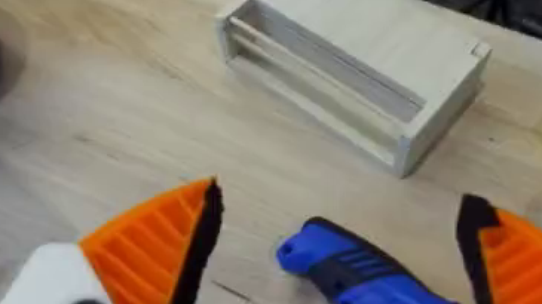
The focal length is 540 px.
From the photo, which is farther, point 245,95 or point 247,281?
point 245,95

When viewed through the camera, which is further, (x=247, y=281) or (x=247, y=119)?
(x=247, y=119)

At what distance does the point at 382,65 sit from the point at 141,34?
0.225 meters

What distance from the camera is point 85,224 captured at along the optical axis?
0.402 m

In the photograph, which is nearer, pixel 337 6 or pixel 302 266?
pixel 302 266

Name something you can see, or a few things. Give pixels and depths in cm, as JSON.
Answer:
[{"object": "pale wooden box", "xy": [357, 54], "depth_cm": 39.8}]

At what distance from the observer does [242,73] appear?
46.4 centimetres

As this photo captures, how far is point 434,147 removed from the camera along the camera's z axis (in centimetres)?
41.3

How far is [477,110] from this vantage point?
429 millimetres

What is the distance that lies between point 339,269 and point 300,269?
0.091ft

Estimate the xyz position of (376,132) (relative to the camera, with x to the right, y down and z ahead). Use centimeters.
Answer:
(8.0, -1.5, 40.6)

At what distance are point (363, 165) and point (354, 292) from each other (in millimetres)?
118

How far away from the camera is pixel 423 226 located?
0.379 m

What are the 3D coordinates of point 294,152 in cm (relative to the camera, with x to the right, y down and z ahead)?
(1.9, 0.0, 42.1)

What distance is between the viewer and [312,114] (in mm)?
426

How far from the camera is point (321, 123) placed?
426mm

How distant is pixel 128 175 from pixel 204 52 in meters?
0.130

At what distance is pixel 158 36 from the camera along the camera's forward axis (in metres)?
0.496
